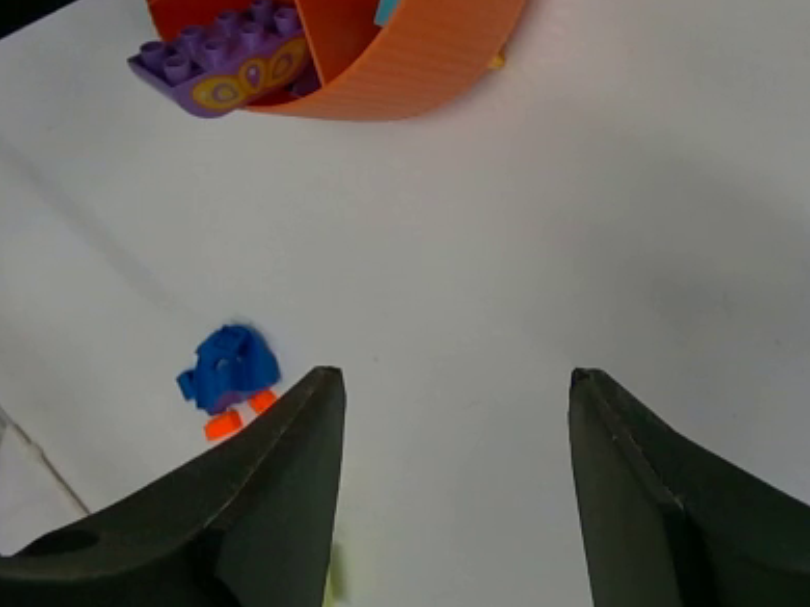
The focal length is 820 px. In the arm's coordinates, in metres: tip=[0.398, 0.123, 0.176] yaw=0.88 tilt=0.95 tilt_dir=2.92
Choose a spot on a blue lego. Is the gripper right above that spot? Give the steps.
Blue lego: pixel (235, 360)
Going straight down, the gripper lands at: (729, 304)
Offset right in the picture ≈ -0.255 m
Offset up in the picture ≈ -0.040 m
Picture right, in the arm's axes = (cos(yaw), sin(yaw)) = (cos(0.88), sin(0.88)) = (0.637, 0.771)
Picture up, in the arm's axes = (-sin(yaw), cos(yaw)) = (-0.771, 0.637)
Move = offset right × picture right + offset up × picture up = -0.255 × (0.637, 0.771) + (-0.040) × (-0.771, 0.637) = (-0.132, -0.222) m
New position = tip + move = (0.398, 0.123) + (-0.132, -0.222) = (0.266, -0.099) m
Distance to move = √((-0.132)² + (-0.222)²) = 0.258 m
Lined up (within 0.02 m)? 0.258 ≥ 0.02, so no
